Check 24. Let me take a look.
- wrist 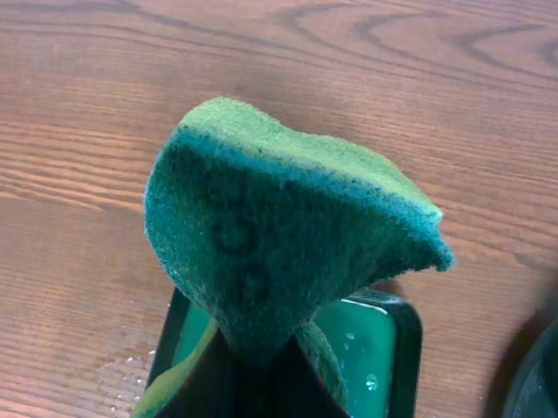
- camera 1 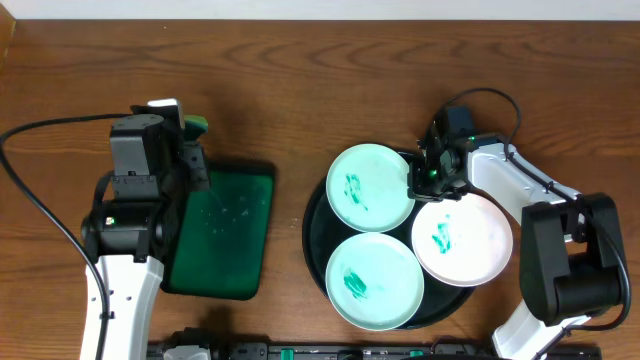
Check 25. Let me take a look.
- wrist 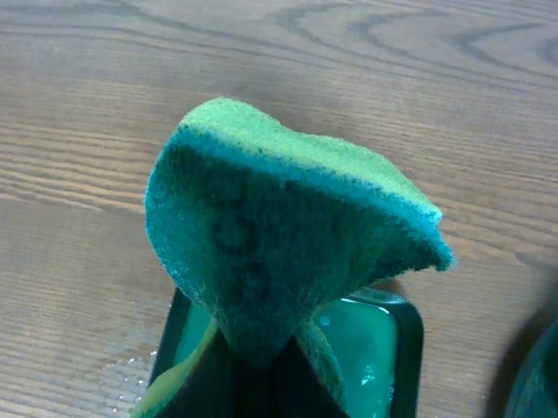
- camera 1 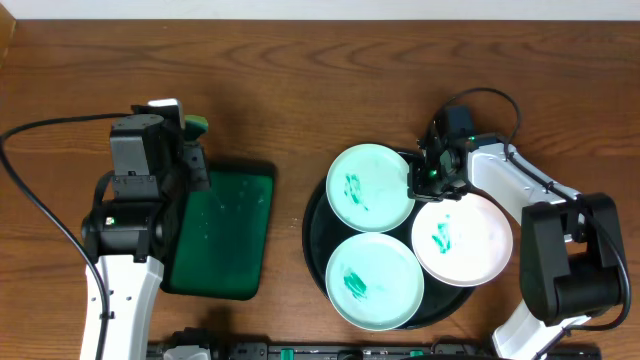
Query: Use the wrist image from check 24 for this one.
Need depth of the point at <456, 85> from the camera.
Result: 16.3 inches
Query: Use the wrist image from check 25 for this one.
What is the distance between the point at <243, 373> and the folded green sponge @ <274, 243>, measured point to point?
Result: 1.1 inches
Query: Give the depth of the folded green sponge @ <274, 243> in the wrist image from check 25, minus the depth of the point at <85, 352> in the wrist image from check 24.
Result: -8.8 inches
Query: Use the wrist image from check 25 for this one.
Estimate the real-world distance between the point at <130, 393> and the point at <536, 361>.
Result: 12.9 inches
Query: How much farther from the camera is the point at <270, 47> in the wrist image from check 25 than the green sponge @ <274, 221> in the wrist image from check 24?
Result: 13.5 inches
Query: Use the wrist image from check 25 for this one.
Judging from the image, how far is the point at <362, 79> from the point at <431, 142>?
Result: 3.9 inches
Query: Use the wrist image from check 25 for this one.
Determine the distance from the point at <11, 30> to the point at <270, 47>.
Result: 11.5 inches
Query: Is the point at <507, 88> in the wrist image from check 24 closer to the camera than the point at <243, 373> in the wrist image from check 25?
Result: nope
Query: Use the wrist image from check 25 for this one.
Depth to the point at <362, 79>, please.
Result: 16.0 inches
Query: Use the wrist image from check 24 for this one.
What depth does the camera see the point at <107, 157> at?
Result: 14.0 inches
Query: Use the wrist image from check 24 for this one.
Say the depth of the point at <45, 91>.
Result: 14.8 inches
